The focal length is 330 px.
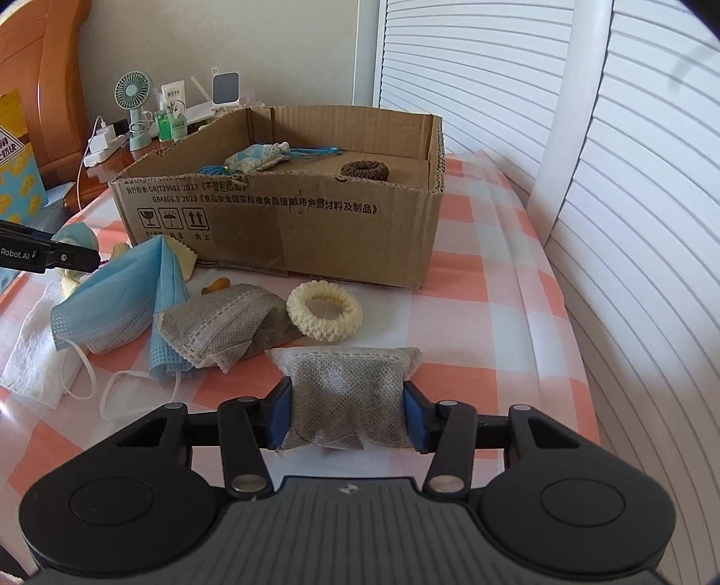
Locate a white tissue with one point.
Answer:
[32, 347]

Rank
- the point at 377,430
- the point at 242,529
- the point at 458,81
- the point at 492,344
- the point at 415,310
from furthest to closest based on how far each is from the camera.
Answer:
the point at 458,81, the point at 415,310, the point at 492,344, the point at 377,430, the point at 242,529

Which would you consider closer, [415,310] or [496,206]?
[415,310]

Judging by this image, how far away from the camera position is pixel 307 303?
0.202 metres

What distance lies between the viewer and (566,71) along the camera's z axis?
0.732 ft

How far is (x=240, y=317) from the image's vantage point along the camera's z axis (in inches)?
6.98

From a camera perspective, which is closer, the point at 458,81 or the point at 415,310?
the point at 415,310

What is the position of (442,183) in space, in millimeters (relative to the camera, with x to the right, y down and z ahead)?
(57, -75, 185)

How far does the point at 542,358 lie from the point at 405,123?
0.315m

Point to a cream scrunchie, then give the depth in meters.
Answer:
(325,311), 0.204 meters

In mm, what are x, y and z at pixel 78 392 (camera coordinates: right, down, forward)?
(-179, 55, 165)

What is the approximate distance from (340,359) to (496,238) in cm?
22.4

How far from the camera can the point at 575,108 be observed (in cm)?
23.4

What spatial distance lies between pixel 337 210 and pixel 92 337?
170mm

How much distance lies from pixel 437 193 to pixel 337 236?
0.067 m

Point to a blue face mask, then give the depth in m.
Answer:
(122,297), 0.167 m

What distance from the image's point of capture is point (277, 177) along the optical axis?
18.4 cm

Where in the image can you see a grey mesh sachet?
[347, 396]

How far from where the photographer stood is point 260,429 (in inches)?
3.46

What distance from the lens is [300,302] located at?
0.625 ft

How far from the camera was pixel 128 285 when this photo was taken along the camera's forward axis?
16.9 centimetres
